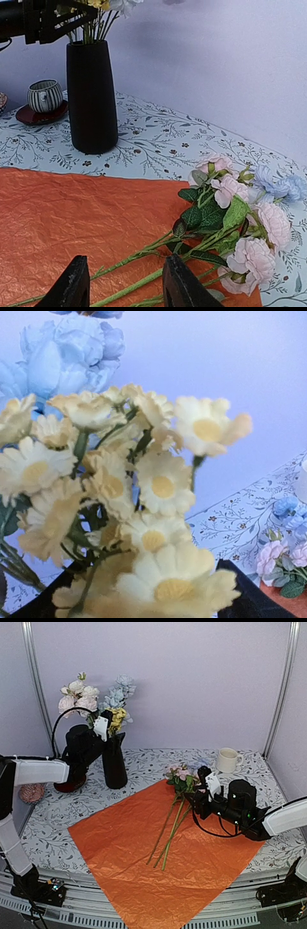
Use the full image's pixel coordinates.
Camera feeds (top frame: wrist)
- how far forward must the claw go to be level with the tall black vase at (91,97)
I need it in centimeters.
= 31.2
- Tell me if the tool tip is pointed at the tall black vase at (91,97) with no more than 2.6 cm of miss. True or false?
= False.
